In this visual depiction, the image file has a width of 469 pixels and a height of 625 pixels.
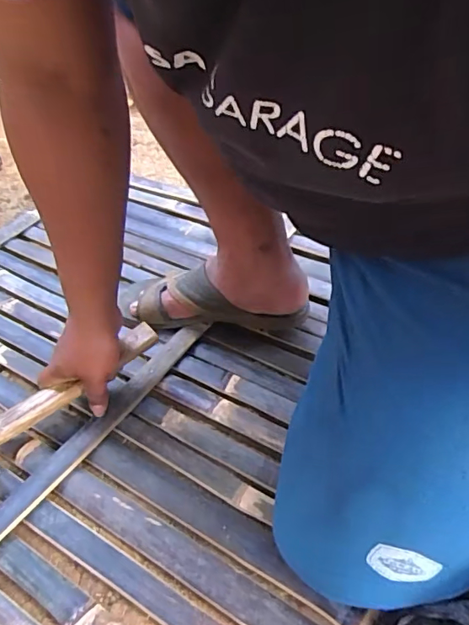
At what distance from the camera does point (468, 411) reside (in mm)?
310

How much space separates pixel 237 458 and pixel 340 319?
9.11 inches

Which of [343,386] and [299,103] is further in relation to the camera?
[343,386]

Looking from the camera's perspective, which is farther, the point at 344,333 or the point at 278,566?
the point at 278,566

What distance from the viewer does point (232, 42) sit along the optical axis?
0.691ft

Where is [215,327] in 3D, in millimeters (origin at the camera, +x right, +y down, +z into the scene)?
(-32, 26, 694)

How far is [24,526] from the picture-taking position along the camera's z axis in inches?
18.54

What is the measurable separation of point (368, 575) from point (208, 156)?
423 mm

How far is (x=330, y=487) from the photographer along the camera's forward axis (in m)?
0.355

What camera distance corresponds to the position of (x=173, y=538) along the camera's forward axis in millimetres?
462

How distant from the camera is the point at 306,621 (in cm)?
42.2

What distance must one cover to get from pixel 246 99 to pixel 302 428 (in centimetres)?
27.1

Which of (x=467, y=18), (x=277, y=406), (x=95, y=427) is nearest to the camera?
(x=467, y=18)

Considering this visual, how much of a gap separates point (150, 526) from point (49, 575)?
107 millimetres

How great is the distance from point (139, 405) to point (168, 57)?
0.415m

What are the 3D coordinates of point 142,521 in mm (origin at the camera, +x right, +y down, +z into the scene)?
(-94, 215, 474)

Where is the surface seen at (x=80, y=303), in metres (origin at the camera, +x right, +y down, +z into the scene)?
(-0.155, -0.007, 0.475)

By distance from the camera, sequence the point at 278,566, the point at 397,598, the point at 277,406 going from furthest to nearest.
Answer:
the point at 277,406, the point at 278,566, the point at 397,598

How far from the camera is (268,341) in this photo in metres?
0.698

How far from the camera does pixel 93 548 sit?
445 mm

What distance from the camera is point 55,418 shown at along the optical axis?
1.797 feet

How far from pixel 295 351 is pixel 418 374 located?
0.366 m

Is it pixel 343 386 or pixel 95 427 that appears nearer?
pixel 343 386
